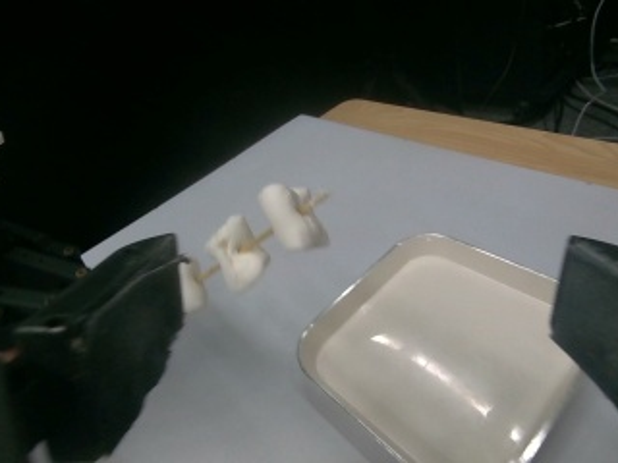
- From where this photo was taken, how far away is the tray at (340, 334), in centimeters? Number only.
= 30.1
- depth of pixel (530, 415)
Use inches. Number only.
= 8.8
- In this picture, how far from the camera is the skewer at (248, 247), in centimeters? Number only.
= 16.7
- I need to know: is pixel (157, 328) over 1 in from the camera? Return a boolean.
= True
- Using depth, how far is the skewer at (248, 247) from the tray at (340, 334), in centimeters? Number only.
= 15.8
